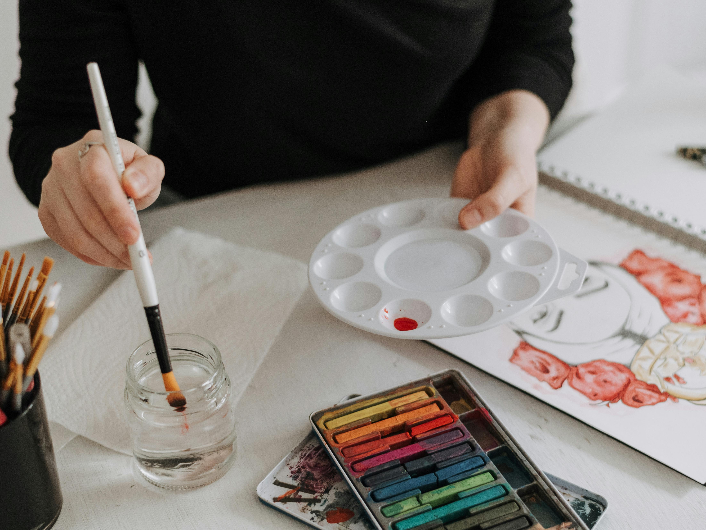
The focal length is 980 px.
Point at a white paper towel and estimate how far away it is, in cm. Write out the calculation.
Position in the image: (187, 304)
Opposite edges: (46, 401), (292, 258)
Apparent size = √((292 − 46)² + (401 − 258)²) = 285 px
Actual size ≈ 19.8 cm
Depth = focal length × actual size ÷ apparent size = 980 × 19.8 ÷ 285 = 68.1 cm
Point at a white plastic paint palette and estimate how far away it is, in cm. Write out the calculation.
Position in the image: (438, 270)
Opposite edges: (308, 272), (584, 268)
Apparent size = √((584 − 308)² + (272 − 268)²) = 276 px
Actual size ≈ 18.5 cm
Depth = focal length × actual size ÷ apparent size = 980 × 18.5 ÷ 276 = 65.7 cm
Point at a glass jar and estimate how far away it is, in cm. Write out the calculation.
Position in the image: (184, 428)
Opposite edges: (175, 334), (186, 488)
Apparent size = √((186 − 175)² + (488 − 334)²) = 154 px
Actual size ≈ 9.0 cm
Depth = focal length × actual size ÷ apparent size = 980 × 9.0 ÷ 154 = 57.3 cm
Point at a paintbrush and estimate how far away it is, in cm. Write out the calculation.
Position in the image: (138, 246)
Opposite edges: (91, 63), (178, 408)
Apparent size = √((178 − 91)² + (408 − 63)²) = 356 px
Actual size ≈ 19.4 cm
Depth = focal length × actual size ÷ apparent size = 980 × 19.4 ÷ 356 = 53.4 cm
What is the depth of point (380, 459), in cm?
55.8
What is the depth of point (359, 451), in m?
0.56
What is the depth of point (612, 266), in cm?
72.4
